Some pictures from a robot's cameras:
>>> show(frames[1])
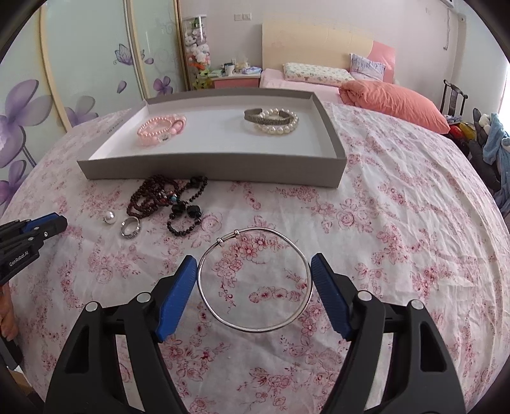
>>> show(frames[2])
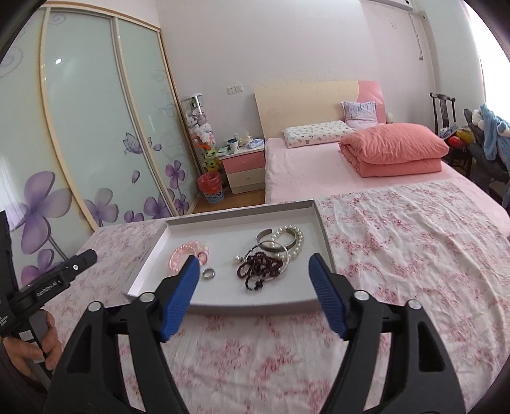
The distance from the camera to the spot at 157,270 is 326 mm.
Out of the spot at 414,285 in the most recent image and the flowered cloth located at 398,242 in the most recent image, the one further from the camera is the flowered cloth located at 398,242 in the most recent image.
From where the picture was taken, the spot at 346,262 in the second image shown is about 258 mm away.
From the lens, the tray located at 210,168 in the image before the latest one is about 175 mm away.
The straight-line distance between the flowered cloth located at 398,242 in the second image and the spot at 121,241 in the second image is 638 mm.
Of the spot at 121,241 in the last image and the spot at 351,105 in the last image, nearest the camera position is the spot at 121,241 in the last image.
